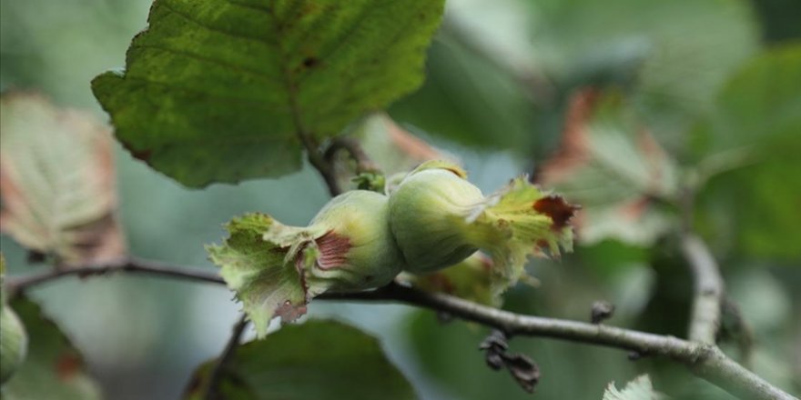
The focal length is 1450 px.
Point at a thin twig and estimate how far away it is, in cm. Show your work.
Position in the image: (113, 268)
Edge pixels: (9, 281), (215, 272)
Span in pixels = √((215 - 9)² + (281 - 272)²) = 206 px
Real span ≈ 4.6 cm
Distance from the camera = focal length × real span / span in pixels = 1450 × 4.6 / 206 = 32.4 cm
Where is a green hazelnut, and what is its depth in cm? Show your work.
Position in the image: (308, 257)
Edge pixels: (224, 279), (390, 234)
Span in pixels = √((390 - 224)² + (279 - 234)²) = 172 px
Real span ≈ 3.0 cm
Distance from the camera = focal length × real span / span in pixels = 1450 × 3.0 / 172 = 25.3 cm
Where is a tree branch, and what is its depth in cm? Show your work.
Position in the image: (704, 290)
Edge pixels: (697, 236), (709, 344)
Span in pixels = √((709 - 697)² + (344 - 236)²) = 109 px
Real span ≈ 2.5 cm
Distance from the camera = focal length × real span / span in pixels = 1450 × 2.5 / 109 = 33.3 cm
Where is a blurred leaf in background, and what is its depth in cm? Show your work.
Position in the image: (613, 173)
Edge pixels: (576, 95), (645, 244)
Span in pixels = √((645 - 576)² + (244 - 95)²) = 164 px
Real span ≈ 4.7 cm
Distance from the camera = focal length × real span / span in pixels = 1450 × 4.7 / 164 = 41.6 cm
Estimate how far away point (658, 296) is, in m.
0.411
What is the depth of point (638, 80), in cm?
47.7
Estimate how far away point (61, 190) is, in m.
0.356
